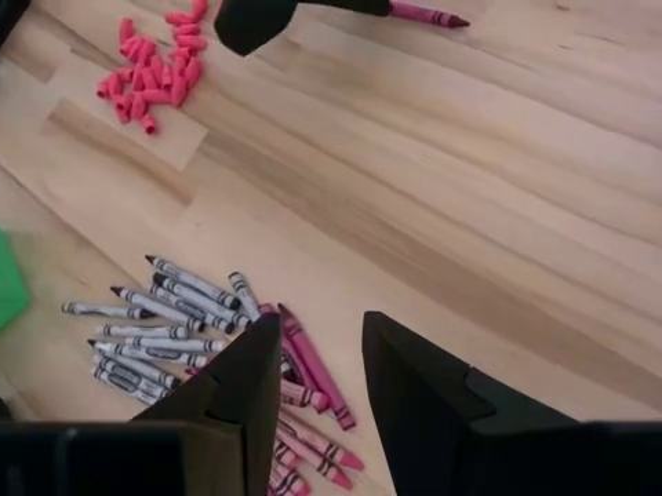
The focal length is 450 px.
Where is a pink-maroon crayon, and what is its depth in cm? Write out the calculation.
Location: (294, 332)
Edges: (279, 306), (348, 427)
Size in the image = sqrt((348 - 279)**2 + (427 - 306)**2) = 139 px
True size ~ 8.9 cm
Depth = focal length * true size / size in the image = 450 * 8.9 / 139 = 28.8 cm
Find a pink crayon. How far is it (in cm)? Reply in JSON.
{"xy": [324, 467], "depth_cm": 27.2}
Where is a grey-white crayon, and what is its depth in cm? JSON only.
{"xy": [163, 266], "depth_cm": 34.7}
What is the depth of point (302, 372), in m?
0.290
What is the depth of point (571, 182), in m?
0.269
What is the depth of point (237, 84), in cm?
37.1
